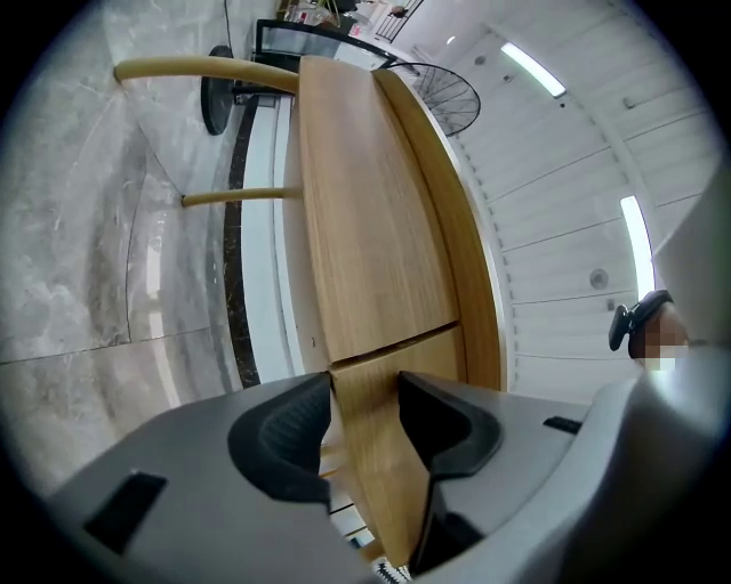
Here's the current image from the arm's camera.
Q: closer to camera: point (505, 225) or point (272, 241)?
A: point (272, 241)
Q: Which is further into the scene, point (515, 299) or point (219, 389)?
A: point (515, 299)
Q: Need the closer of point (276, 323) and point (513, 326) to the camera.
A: point (276, 323)
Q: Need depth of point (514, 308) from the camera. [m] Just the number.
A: 2.18
